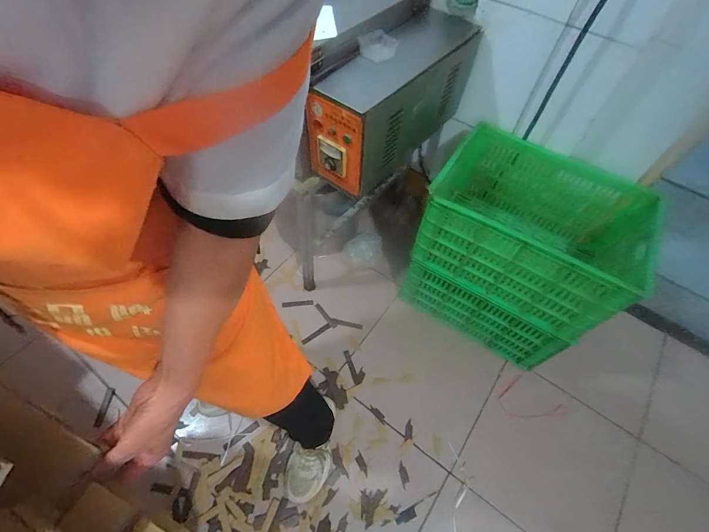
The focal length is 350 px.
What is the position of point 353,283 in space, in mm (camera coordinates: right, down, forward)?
(-3, 61, 1245)

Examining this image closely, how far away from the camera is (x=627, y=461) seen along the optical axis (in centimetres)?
105.9

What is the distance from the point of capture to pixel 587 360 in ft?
3.749

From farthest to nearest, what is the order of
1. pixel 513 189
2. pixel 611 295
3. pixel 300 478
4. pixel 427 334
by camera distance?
pixel 427 334 > pixel 513 189 > pixel 300 478 > pixel 611 295

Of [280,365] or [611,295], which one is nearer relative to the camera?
[280,365]

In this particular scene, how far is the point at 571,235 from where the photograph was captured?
1.021 metres

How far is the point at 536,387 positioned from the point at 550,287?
0.433m

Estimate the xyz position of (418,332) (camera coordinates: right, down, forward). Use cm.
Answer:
(21.6, 22.4, 119.4)

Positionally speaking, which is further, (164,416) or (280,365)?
(280,365)

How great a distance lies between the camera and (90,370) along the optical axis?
1058 mm

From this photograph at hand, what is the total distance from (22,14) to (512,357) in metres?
1.243

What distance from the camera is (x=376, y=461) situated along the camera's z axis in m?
0.970

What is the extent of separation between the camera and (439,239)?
893 mm

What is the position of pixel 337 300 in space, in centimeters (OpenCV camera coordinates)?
(-6.0, 11.9, 122.3)

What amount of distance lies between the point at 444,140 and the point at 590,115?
0.391m

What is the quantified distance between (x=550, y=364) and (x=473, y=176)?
63.9 centimetres

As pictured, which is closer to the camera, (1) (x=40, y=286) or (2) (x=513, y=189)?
(1) (x=40, y=286)

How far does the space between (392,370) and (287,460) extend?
0.397m

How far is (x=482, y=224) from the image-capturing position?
798 millimetres

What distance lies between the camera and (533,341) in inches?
39.25

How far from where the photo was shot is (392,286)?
126.3 cm

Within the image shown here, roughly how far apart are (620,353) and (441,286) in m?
0.696

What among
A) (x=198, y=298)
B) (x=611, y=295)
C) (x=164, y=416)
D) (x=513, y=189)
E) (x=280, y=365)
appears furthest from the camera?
(x=513, y=189)
